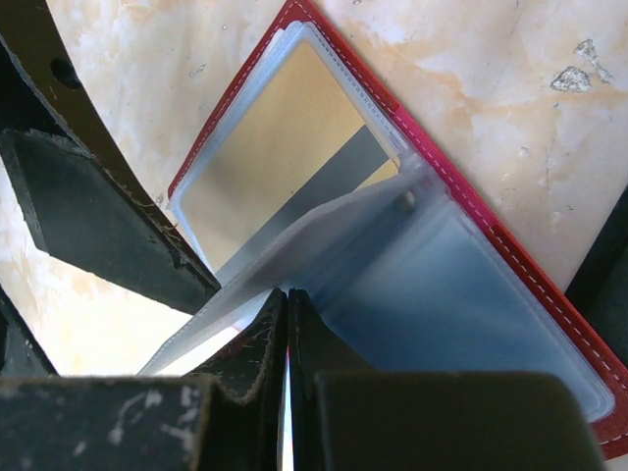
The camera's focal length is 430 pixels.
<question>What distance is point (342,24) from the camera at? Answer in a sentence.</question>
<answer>The camera sees point (342,24) at a depth of 137 millimetres.</answer>
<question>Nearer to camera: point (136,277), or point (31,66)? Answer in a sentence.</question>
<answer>From the camera's viewpoint, the closer of point (136,277) and point (31,66) is point (31,66).</answer>
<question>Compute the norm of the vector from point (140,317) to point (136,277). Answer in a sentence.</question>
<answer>Measured in 3D, the distance from point (140,317) to point (136,277) is 102 millimetres.</answer>
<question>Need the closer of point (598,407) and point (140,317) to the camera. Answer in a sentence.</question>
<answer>Between point (598,407) and point (140,317), the one closer to the camera is point (598,407).</answer>
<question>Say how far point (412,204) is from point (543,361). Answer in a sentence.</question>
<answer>The segment joining point (412,204) and point (543,361) has a length of 52 millimetres.</answer>
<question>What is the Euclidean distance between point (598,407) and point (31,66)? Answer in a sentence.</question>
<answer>The real-world distance between point (598,407) and point (31,66) is approximately 165 millimetres.</answer>
